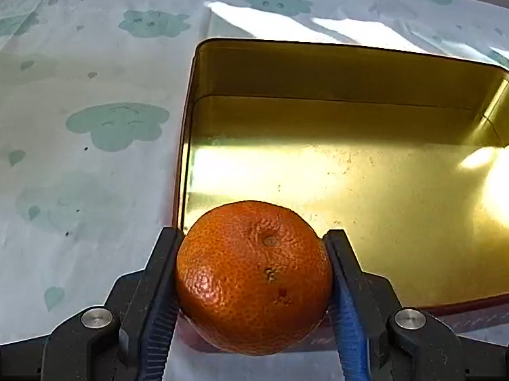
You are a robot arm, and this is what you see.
How wide is the mottled orange tangerine where the fingers would close on it?
=> It measures about 3.8 cm.
How far is the mottled orange tangerine near [253, 276] away from the empty gold tin box near [385, 173]?
=> I'd say 18.8 cm.
What's the range from the camera to the empty gold tin box?
=> Its depth is about 25.8 cm.
